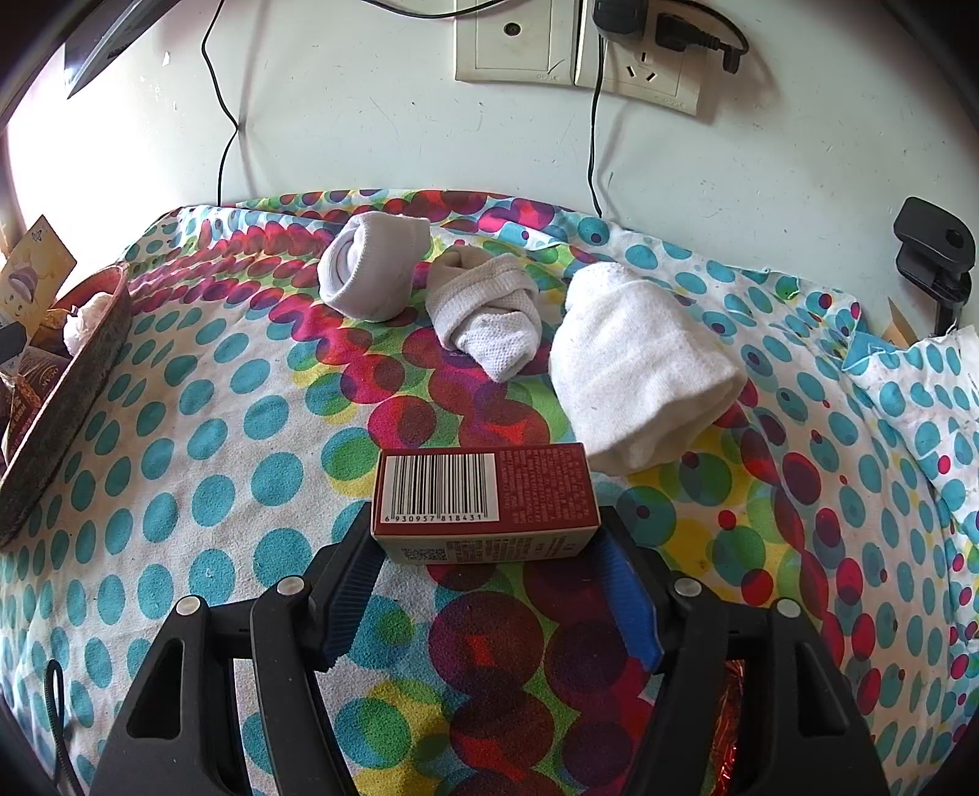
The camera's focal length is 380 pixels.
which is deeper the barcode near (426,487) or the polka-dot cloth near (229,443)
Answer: polka-dot cloth
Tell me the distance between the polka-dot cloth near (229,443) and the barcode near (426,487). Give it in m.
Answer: 0.109
